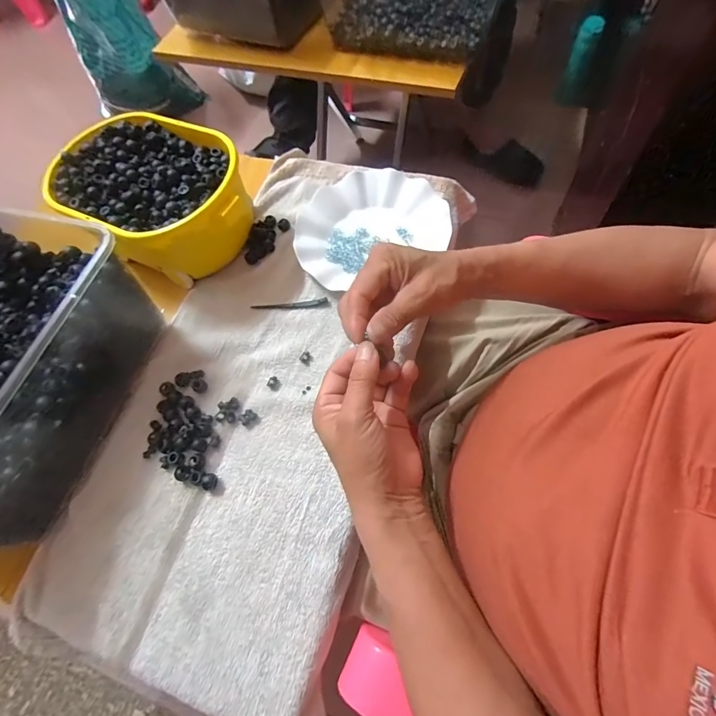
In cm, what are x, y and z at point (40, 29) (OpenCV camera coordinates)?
(-158.0, -163.5, 195.0)

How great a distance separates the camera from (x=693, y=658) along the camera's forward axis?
167 mm

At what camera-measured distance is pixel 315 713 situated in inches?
12.48

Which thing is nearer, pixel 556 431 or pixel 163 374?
pixel 556 431

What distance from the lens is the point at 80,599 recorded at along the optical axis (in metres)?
0.35

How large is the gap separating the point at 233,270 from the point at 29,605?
0.39 m

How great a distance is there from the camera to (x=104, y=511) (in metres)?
0.39

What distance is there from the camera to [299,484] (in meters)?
0.38

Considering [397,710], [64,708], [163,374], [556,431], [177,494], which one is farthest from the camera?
[64,708]

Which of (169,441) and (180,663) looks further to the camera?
(169,441)

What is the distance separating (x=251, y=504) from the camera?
0.37 m

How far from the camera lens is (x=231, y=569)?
0.35 metres

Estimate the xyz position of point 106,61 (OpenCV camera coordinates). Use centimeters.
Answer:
(-81.9, -96.4, 127.4)

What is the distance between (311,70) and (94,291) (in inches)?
22.09

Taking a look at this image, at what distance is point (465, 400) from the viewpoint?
0.43 metres

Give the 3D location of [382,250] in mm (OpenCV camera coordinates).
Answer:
(20, -89, 322)

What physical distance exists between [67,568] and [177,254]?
0.33 meters

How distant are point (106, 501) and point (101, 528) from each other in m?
0.03

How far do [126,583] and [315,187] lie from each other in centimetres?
50.1

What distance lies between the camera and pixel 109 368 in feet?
1.32

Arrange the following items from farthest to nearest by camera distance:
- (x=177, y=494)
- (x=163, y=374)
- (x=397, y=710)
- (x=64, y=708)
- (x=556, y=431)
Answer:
1. (x=64, y=708)
2. (x=163, y=374)
3. (x=177, y=494)
4. (x=397, y=710)
5. (x=556, y=431)

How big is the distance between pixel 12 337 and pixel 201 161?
266mm
